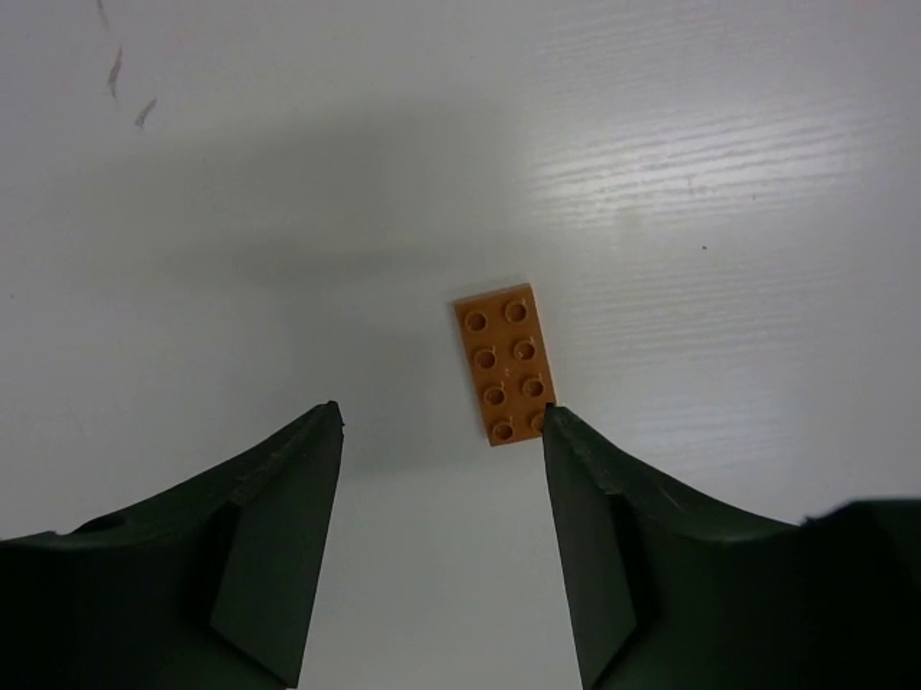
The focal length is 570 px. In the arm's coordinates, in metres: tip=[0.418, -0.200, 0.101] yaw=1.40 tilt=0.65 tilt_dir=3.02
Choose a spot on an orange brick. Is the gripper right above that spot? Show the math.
Orange brick: at (507, 364)
Where the gripper would land: (457, 343)
Offset right in the picture ≈ 0.020 m
Offset up in the picture ≈ -0.008 m
Picture right, in the arm's axes = (cos(yaw), sin(yaw)) = (cos(1.40), sin(1.40)) = (0.170, 0.985)
Picture up, in the arm's axes = (-sin(yaw), cos(yaw)) = (-0.985, 0.170)
Move = offset right · picture right + offset up · picture up = 0.020 · (0.170, 0.985) + (-0.008) · (-0.985, 0.170) = (0.011, 0.018) m
New position = tip + move = (0.418, -0.200) + (0.011, 0.018) = (0.429, -0.182) m
Distance to move = √(0.011² + 0.018²) = 0.021 m
Lined up (within 0.02 m)? 0.021 ≥ 0.02, so no
